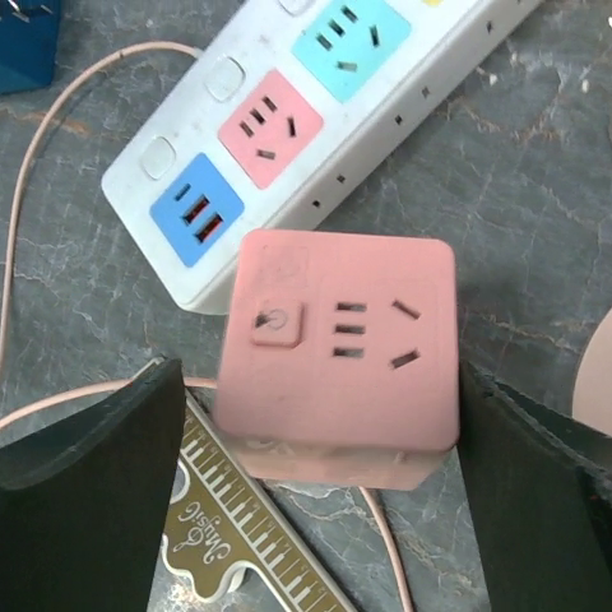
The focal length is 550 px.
Based on the image, should the gripper go right or left to steer clear of the plug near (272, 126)?
Right
Looking at the adaptor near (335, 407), would the white power strip have to come closer to the camera or go farther from it to end up there?
Closer
To reach where the plug sits, must the adaptor move closer to the camera or farther from the camera?
Farther
vertically in the picture, does the adaptor go down or up to reach the plug?
Up
Say whether the white power strip is more than 0.4 inches off the line the gripper points along. (yes/no)
Yes
